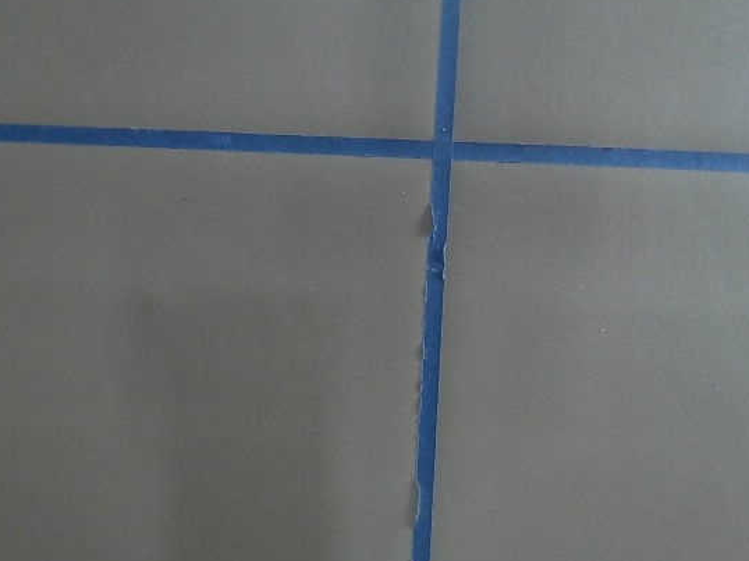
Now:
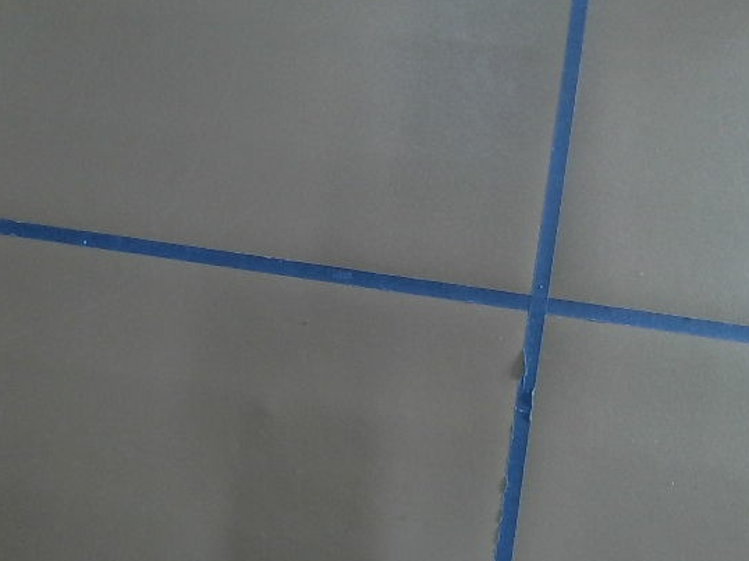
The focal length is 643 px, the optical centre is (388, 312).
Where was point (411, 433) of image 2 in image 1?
[316, 307]
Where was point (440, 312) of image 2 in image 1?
[335, 170]
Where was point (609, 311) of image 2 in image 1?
[520, 149]
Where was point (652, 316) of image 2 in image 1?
[568, 150]
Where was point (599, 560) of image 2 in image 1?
[529, 419]
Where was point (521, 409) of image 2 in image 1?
[433, 269]
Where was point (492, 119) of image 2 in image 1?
out of view
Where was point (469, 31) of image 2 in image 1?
out of view
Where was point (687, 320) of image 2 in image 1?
[607, 151]
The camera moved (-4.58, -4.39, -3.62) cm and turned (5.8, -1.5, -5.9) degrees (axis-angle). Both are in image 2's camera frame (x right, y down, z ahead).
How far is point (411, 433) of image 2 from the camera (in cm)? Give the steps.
Match in image 1: (316, 307)
Lens distortion: small
Corrected for the turn = (316, 307) rotated by (-5.8, 1.5, 5.9) degrees = (330, 366)
Parallax in x = 330 - 411 = -81 px
Pixels from centre = 330 - 388 = -58 px
Depth = (focal length × move right - pixels from centre × move ahead) / parallax = (643 × (-4.58) - (-58) × (-3.62)) / (-81) = (-2944.94 - 209.96) / (-81) = -3154.9 / (-81) = 38.9 cm
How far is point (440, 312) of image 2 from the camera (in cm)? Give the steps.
Match in image 1: (335, 170)
Lens distortion: small
Corrected for the turn = (335, 170) rotated by (-5.8, 1.5, 5.9) degrees = (364, 233)
Parallax in y = 233 - 312 = -79 px
Pixels from centre = 233 - 312 = -79 px
Depth = (focal length × move down - pixels from centre × move ahead) / parallax = (643 × (-4.39) - (-79) × (-3.62)) / (-79) = (-2822.77 - 285.98) / (-79) = -3108.75 / (-79) = 39.4 cm
